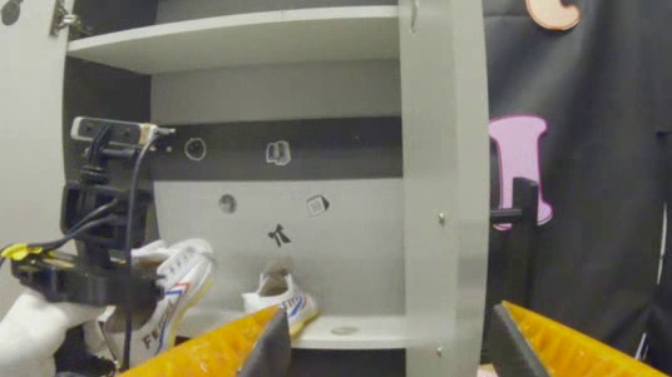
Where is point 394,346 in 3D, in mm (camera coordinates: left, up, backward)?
(-72, -240, -492)

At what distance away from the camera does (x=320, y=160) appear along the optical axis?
747 mm

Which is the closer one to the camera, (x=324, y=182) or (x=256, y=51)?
(x=256, y=51)

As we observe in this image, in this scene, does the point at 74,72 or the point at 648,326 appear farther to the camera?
the point at 648,326

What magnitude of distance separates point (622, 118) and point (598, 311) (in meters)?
0.656

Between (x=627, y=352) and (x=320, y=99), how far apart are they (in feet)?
4.303

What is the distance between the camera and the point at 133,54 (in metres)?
0.544

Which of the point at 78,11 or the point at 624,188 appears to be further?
the point at 624,188

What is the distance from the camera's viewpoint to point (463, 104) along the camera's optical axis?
0.571 ft

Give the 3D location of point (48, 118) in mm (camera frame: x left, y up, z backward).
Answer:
(400, 97, -438)

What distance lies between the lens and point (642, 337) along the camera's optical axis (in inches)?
37.51

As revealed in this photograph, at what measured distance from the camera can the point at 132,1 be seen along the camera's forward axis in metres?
0.598

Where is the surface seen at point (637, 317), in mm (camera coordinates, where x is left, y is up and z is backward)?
(-934, -499, -947)

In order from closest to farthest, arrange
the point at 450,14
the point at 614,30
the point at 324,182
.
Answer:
the point at 450,14 < the point at 324,182 < the point at 614,30

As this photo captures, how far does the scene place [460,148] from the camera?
177mm

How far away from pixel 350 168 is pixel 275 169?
5.66 inches

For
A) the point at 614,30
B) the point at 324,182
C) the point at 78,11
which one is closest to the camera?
the point at 78,11

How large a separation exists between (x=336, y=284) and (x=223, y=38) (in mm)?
547

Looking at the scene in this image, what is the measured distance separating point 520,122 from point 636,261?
60.8 cm

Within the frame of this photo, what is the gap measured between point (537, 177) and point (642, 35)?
0.602 m

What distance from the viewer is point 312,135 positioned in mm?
743

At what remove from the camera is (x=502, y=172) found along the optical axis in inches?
38.10

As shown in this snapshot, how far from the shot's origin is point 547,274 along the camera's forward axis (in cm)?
97.8
